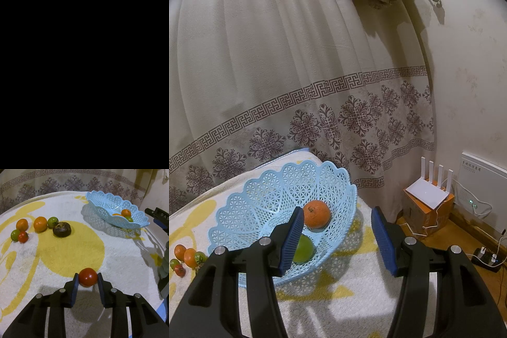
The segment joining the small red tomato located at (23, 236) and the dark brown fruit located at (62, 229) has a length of 97 mm.
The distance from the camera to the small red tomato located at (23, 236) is 141 mm.
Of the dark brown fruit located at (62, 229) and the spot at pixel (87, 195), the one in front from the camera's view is the dark brown fruit located at (62, 229).
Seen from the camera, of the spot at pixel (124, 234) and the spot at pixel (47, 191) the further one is the spot at pixel (47, 191).
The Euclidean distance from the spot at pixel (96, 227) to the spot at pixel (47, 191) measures 427 mm.
